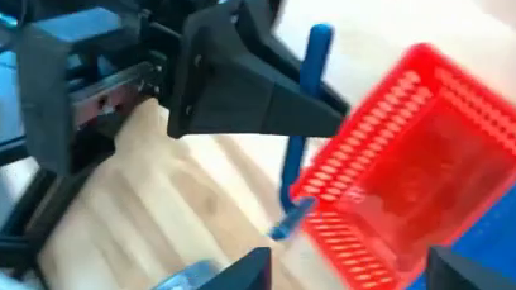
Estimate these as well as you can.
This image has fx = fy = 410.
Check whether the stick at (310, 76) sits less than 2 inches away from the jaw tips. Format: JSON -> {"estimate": false}
